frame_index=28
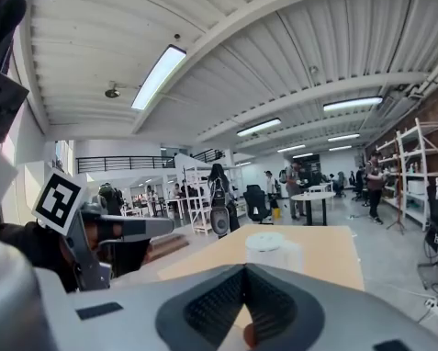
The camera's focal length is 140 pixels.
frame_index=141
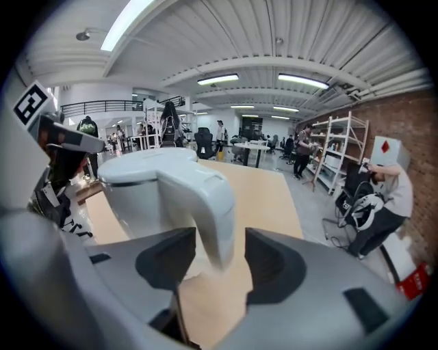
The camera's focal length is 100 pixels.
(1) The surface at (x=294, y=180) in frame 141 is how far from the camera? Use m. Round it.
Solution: 2.5 m
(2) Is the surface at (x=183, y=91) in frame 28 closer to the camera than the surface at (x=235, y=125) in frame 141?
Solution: yes
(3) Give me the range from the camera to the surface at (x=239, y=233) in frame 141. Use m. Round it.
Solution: 0.3 m
